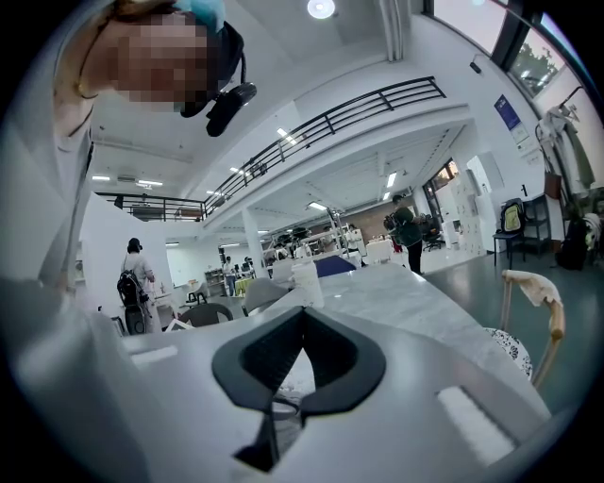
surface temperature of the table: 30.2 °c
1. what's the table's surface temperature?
30.2 °c
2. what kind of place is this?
a big indoor workspace with an upper level
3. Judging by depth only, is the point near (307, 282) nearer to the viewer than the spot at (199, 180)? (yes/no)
Yes.
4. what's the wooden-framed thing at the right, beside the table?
a chair
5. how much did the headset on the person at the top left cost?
can't tell from the photo
